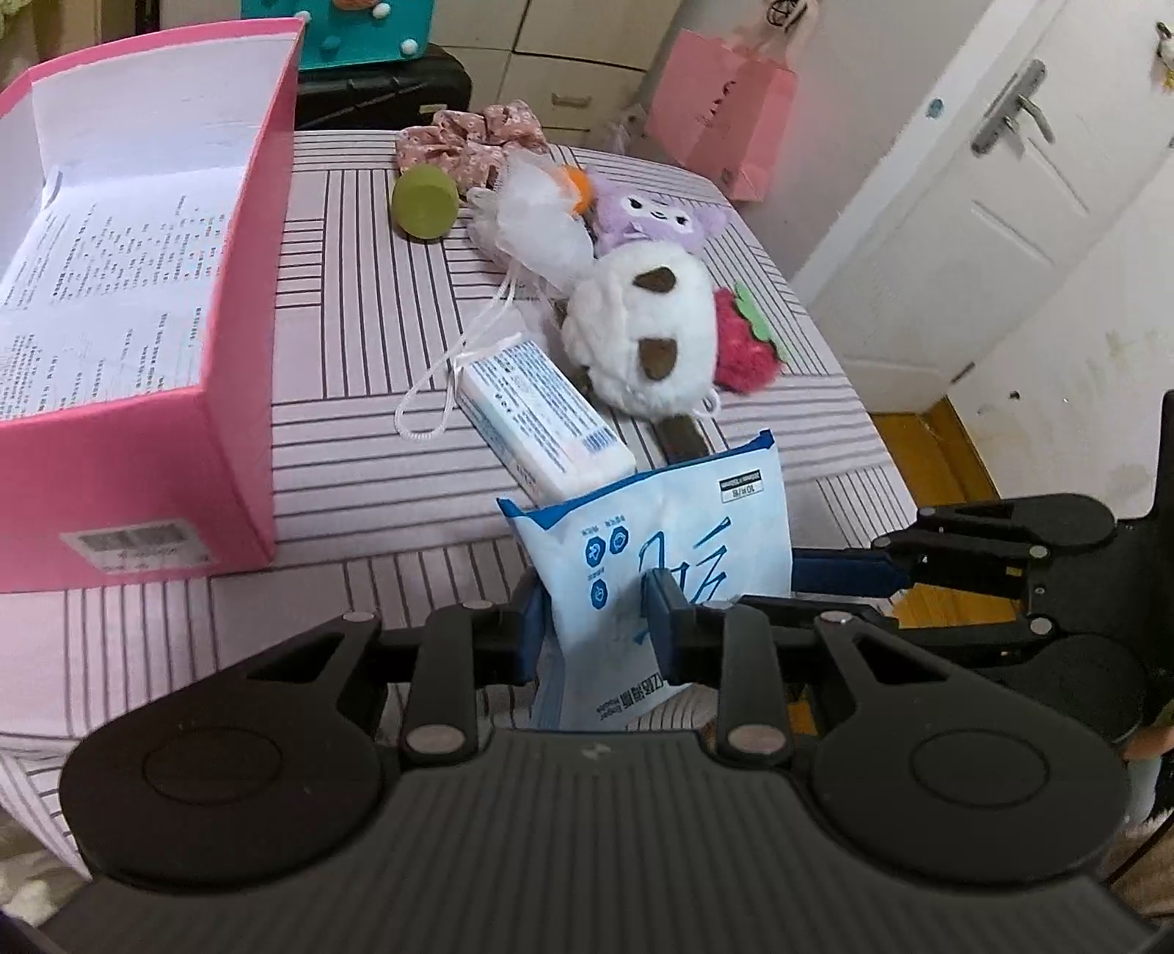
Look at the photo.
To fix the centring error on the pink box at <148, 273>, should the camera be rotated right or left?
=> left
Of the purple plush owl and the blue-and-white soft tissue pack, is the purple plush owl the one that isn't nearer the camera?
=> yes
